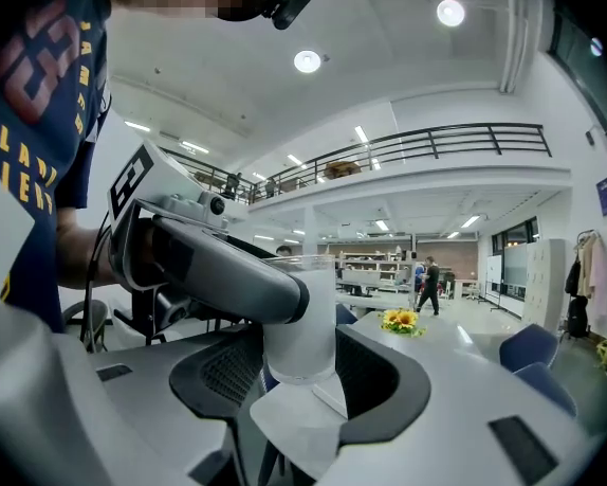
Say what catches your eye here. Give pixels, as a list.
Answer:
- cup (312,335)

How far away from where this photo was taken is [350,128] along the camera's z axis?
460.7 centimetres

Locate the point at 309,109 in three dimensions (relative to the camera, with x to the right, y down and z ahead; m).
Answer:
(0.186, -3.740, 3.734)

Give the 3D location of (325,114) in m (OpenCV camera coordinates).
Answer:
(0.616, -3.526, 3.712)

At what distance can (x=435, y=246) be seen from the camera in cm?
595.7

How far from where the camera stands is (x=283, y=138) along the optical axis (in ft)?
15.607

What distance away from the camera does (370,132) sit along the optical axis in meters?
4.570

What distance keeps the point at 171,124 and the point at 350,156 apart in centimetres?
631.4

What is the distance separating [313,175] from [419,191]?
2.658 m

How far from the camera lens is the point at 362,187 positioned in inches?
114.23

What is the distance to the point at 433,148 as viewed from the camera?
228.1 centimetres

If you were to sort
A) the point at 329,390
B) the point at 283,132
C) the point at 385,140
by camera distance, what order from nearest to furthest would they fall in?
the point at 329,390 → the point at 385,140 → the point at 283,132

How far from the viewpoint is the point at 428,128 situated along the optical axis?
226.3 cm

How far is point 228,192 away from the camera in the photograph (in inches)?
187.43

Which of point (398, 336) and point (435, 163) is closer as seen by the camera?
point (398, 336)

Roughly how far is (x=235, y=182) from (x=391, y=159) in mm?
4573

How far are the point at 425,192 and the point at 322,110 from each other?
134.06 inches

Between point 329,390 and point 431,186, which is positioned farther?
point 431,186
